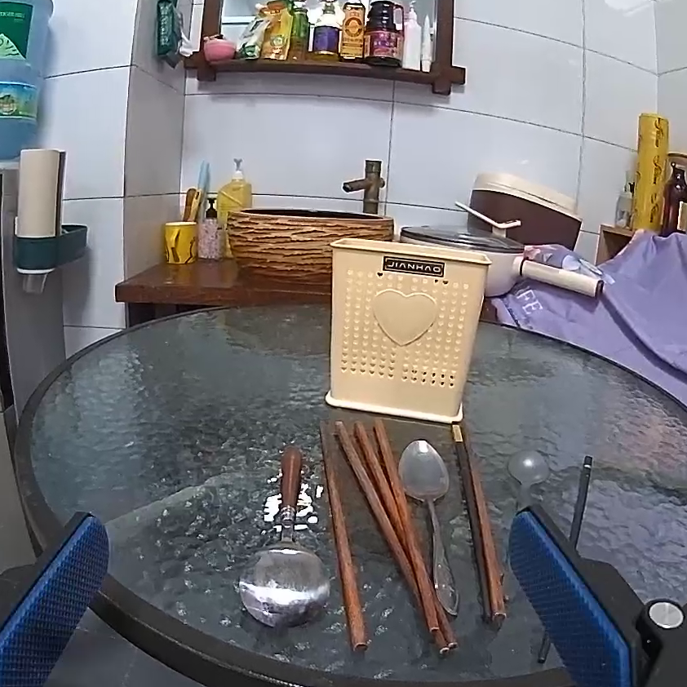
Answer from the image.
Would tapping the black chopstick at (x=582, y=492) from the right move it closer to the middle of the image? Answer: yes
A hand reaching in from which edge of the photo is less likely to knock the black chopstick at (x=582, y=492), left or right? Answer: left
